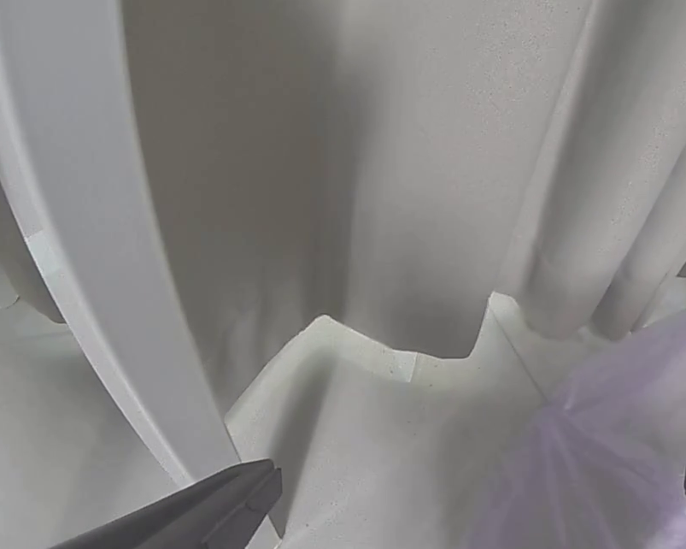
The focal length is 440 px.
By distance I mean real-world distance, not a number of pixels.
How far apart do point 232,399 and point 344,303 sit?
0.412ft

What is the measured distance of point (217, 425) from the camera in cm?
16.9

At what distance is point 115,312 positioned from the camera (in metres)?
0.106

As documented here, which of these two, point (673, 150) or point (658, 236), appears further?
point (658, 236)

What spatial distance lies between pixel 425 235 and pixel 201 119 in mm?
174

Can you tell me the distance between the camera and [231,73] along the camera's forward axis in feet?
0.701

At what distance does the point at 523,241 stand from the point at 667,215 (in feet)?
0.459

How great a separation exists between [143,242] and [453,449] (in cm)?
33.4

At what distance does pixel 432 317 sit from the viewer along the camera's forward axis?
0.369 meters

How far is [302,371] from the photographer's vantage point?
42.1cm

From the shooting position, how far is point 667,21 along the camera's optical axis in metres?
0.210

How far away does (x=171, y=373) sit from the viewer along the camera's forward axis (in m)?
0.133

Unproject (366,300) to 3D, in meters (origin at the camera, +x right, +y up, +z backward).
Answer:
(0.020, -0.023, -0.388)

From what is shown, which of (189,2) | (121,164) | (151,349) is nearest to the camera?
(121,164)

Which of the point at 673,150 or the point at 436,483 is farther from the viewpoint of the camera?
the point at 436,483

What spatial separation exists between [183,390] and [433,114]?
0.682 feet

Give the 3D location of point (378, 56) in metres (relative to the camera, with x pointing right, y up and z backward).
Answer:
(0.016, 0.133, -0.255)

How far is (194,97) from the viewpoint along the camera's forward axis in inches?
7.99

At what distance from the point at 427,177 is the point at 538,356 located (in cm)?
25.8

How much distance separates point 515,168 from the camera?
0.257 m

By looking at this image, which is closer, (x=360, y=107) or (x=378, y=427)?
(x=360, y=107)

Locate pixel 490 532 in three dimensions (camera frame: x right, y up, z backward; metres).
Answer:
(0.104, -0.205, -0.307)

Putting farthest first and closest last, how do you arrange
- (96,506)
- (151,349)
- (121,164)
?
(96,506)
(151,349)
(121,164)
